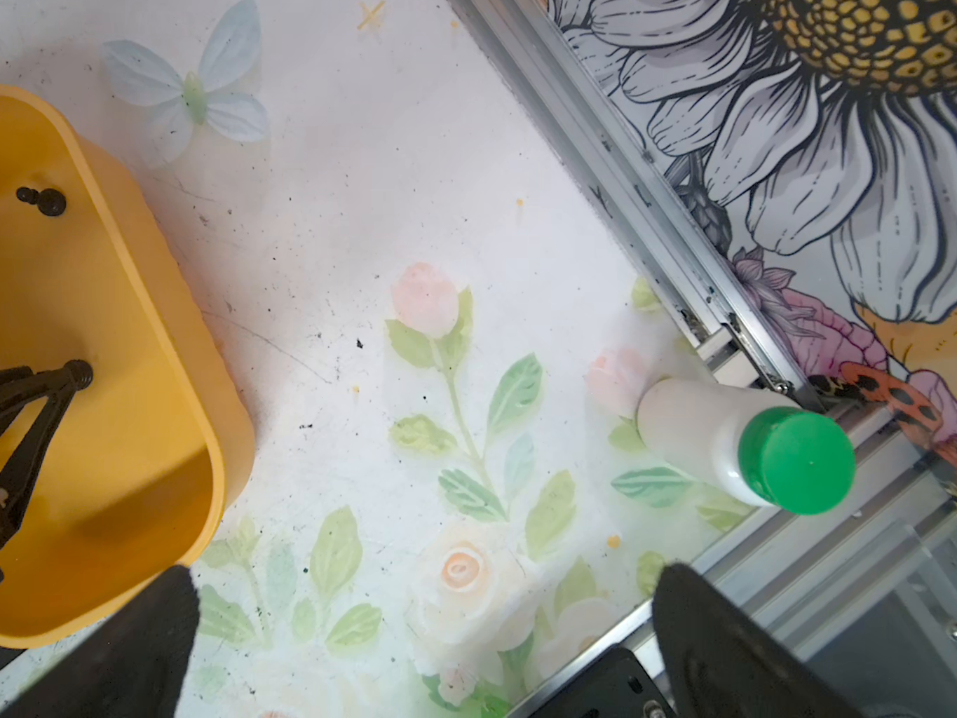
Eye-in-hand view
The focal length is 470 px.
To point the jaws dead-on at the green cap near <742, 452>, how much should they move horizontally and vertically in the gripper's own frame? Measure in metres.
0.141 m right, 0.053 m down.

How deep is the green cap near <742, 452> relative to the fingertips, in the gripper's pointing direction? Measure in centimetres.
9.7 cm.

